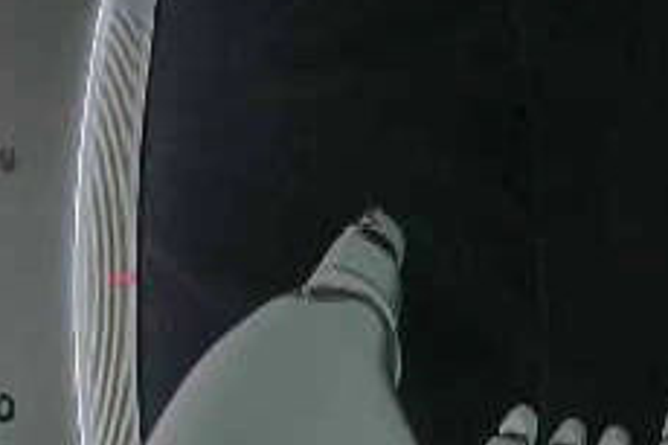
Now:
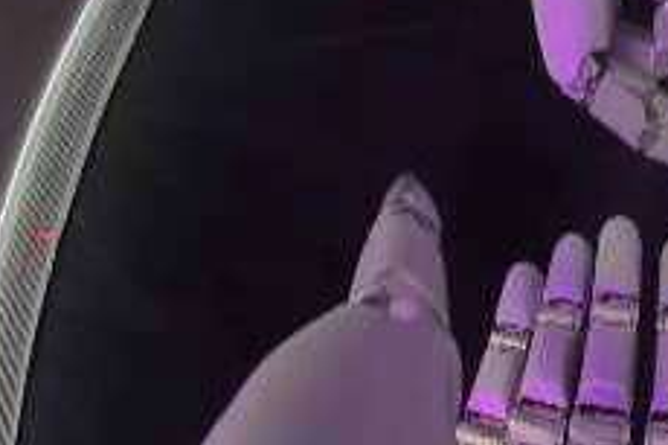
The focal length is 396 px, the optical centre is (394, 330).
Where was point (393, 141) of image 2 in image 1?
[449, 41]
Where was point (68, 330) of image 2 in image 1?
[163, 355]
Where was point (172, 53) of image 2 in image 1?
[191, 48]
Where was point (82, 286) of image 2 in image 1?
[166, 309]
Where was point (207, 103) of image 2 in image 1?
[240, 80]
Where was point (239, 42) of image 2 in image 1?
[254, 5]
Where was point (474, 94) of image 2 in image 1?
out of view
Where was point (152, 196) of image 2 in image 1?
[210, 195]
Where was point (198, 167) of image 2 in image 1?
[249, 148]
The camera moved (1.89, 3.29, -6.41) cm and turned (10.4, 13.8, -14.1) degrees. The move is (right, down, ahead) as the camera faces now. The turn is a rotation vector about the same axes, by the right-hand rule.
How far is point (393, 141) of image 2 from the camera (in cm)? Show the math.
In image 1: (449, 41)
Lens distortion: too large to triangulate
Depth ≈ 69.8 cm
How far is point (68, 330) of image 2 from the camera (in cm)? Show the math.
In image 1: (163, 355)
Lens distortion: too large to triangulate
Depth ≈ 87.5 cm
